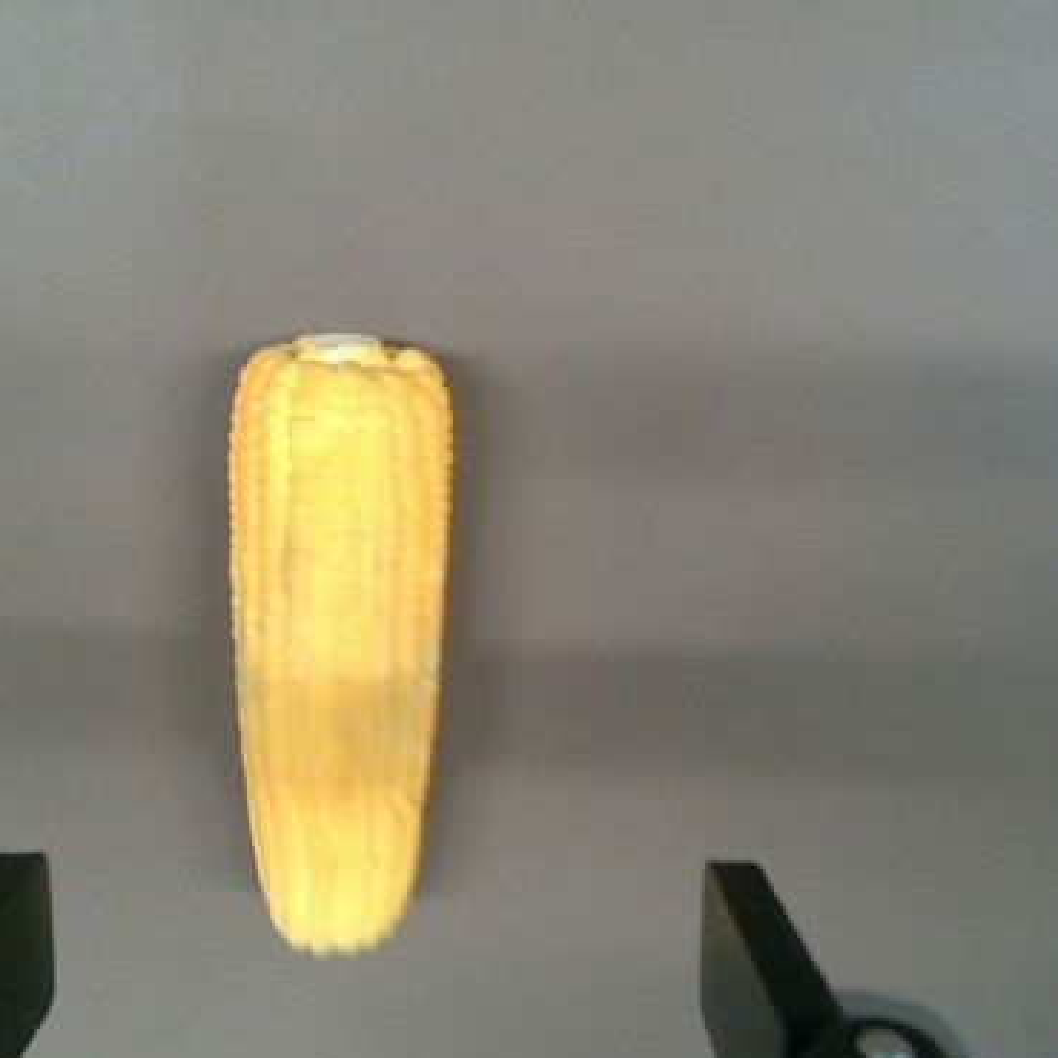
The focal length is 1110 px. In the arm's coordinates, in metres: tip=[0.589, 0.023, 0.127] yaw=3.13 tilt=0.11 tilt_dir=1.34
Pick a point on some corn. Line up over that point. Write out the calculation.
Corn: at (345, 637)
Spot straight below the gripper: (419, 650)
Gap right in the picture ≈ -0.016 m
Gap up in the picture ≈ 0.006 m
Picture right, in the arm's axes = (cos(yaw), sin(yaw)) = (cos(3.13), sin(3.13)) = (-1.000, 0.012)
Picture up, in the arm's axes = (-sin(yaw), cos(yaw)) = (-0.012, -1.000)
Move = gap right · picture right + gap up · picture up = -0.016 · (-1.000, 0.012) + 0.006 · (-0.012, -1.000) = (0.016, -0.006) m
New position = tip + move = (0.589, 0.023) + (0.016, -0.006) = (0.605, 0.017) m
Distance to move = √(0.016² + (-0.006)²) = 0.017 m
Lined up to begin with (within 0.02 m)? 0.017 < 0.02, so yes
